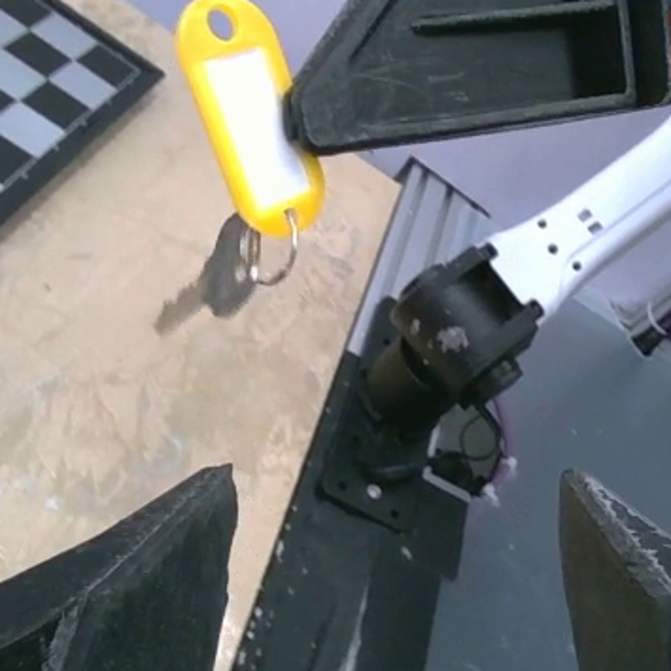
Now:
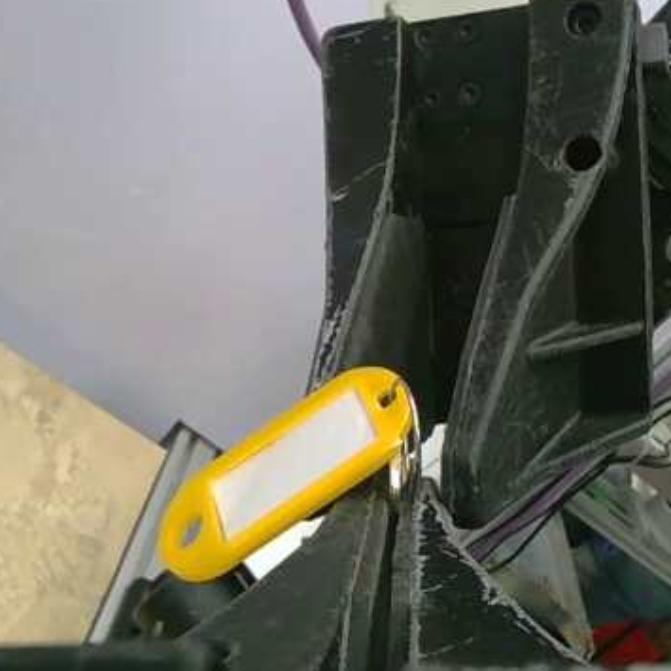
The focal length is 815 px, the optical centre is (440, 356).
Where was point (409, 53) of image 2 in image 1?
moved
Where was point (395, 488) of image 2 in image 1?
moved
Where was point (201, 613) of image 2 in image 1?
[454, 312]
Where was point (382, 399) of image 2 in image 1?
moved
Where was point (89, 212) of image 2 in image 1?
out of view
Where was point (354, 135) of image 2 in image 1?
moved
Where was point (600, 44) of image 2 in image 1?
out of view
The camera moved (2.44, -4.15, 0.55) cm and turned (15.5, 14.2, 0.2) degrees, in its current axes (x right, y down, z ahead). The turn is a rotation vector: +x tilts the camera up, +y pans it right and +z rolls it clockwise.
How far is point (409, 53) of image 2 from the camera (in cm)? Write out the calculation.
Match in image 1: it moved, so can't triangulate
Depth by eye ≈ 19.4 cm
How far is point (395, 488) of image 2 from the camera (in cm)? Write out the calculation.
Match in image 1: it moved, so can't triangulate
Depth by eye ≈ 12.8 cm
